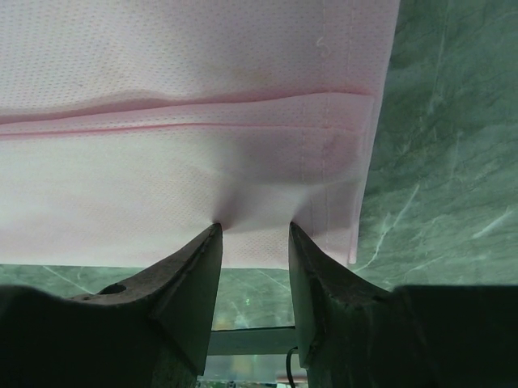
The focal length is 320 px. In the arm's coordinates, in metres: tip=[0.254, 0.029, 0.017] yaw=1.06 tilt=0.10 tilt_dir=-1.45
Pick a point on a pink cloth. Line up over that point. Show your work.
Pink cloth: pixel (160, 119)
Spot straight below the gripper: (255, 221)
Offset right in the image ≈ -0.031 m
Offset up in the image ≈ 0.059 m
Image right, in the arm's axes = (cos(yaw), sin(yaw)) = (cos(1.06), sin(1.06)) = (0.489, 0.872)
Image up, in the arm's axes = (-sin(yaw), cos(yaw)) = (-0.872, 0.489)
Move = offset right × image right + offset up × image up = -0.031 × (0.489, 0.872) + 0.059 × (-0.872, 0.489) = (-0.067, 0.002) m
Target = tip + move = (0.254, 0.029) + (-0.067, 0.002) = (0.187, 0.031) m
Length of the move = √((-0.067)² + 0.002²) = 0.067 m
Lined up to begin with (within 0.02 m)? 0.067 ≥ 0.02, so no
